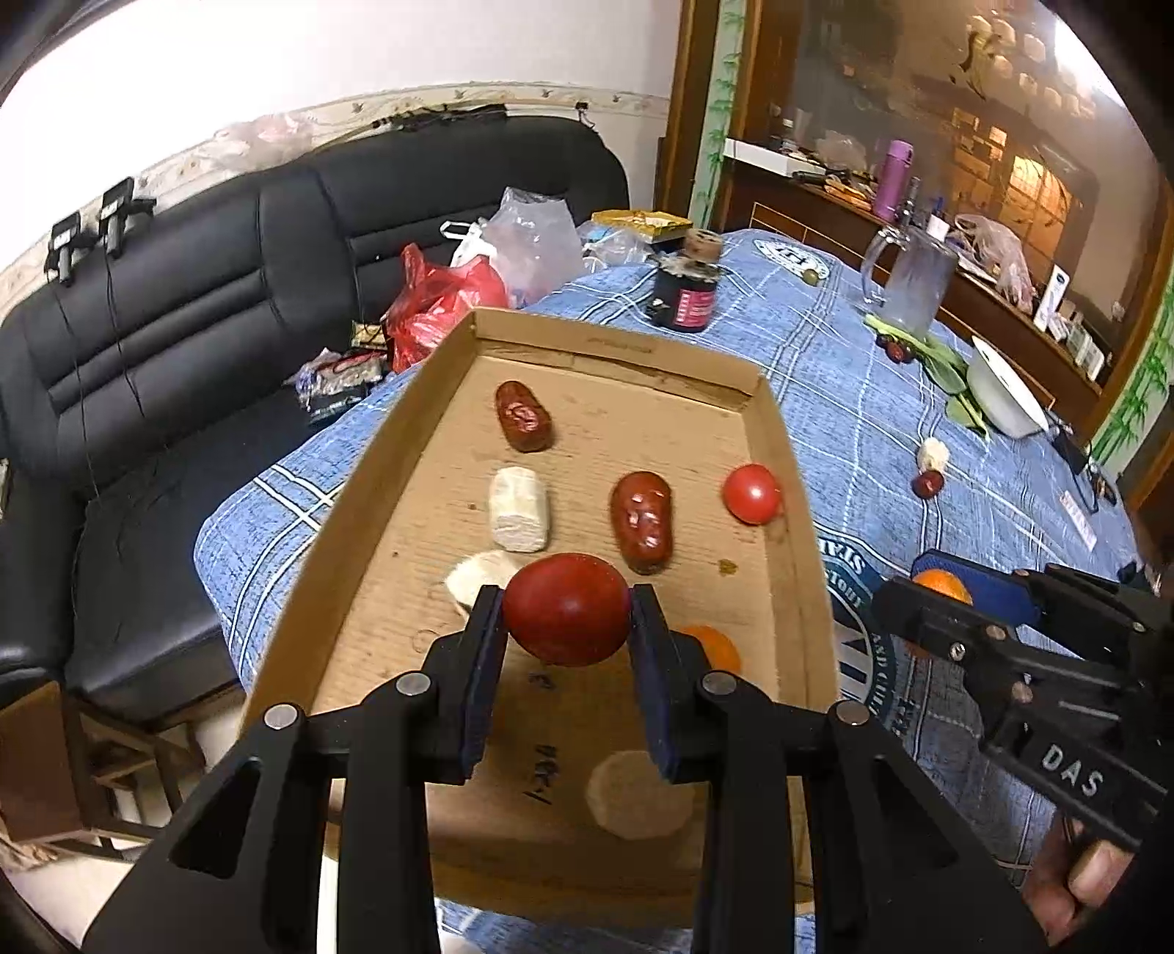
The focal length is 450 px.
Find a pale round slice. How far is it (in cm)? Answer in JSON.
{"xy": [639, 797], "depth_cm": 11.3}
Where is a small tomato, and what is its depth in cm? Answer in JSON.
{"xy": [750, 492], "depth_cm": 22.0}
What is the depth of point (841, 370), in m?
0.356
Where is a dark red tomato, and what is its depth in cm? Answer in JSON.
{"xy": [567, 608], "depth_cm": 10.2}
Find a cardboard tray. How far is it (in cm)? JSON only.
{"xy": [617, 351], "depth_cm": 29.0}
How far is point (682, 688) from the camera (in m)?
0.078
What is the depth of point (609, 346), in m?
0.289
